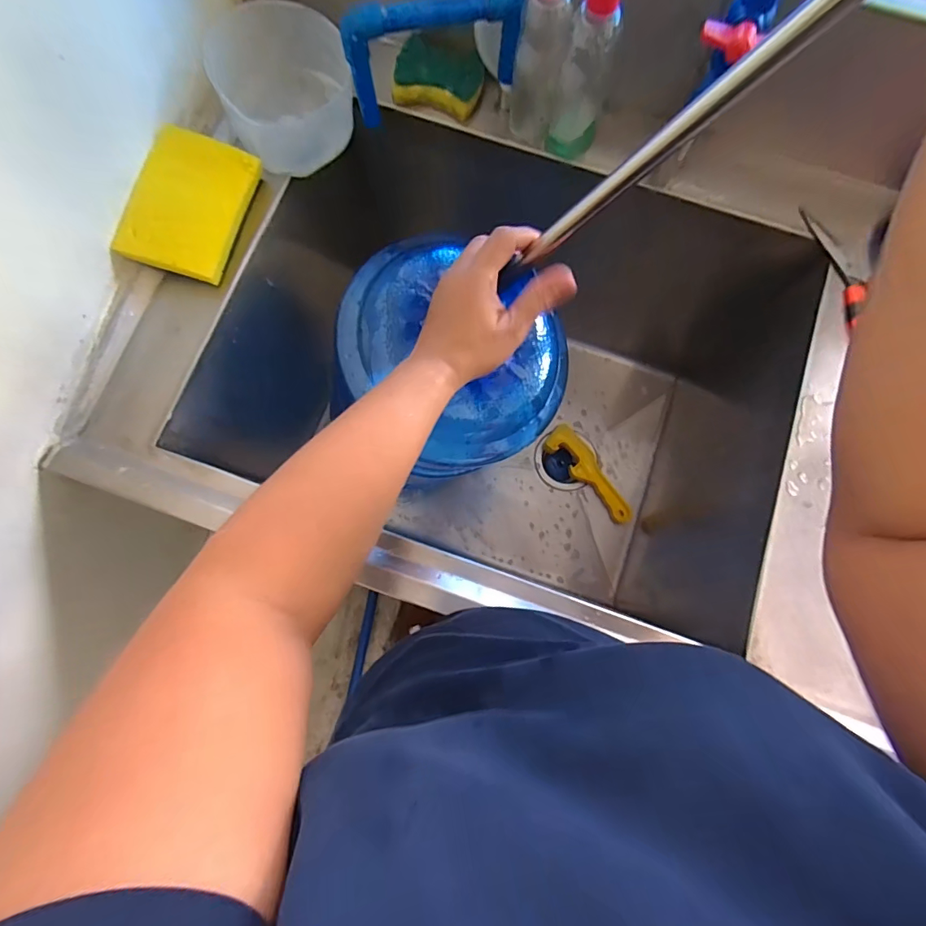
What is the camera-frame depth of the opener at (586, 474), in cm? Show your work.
Opposite edges: (543, 439), (632, 515)
Real size parallel to the image plane: about 21.1 cm
Size in the image = sqrt((632 - 543)^2 + (515 - 439)^2) = 117 px
Focal length: about 470 px
Depth = focal length * real size / size in the image = 470 * 21.1 / 117 = 84.8 cm
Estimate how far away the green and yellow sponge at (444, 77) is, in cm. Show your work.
Opposite edges: (392, 77), (485, 77)
Real size parallel to the image plane: about 10.7 cm
Size in the image = 485 - 392 = 93 px
Depth = focal length * real size / size in the image = 470 * 10.7 / 93 = 54.1 cm
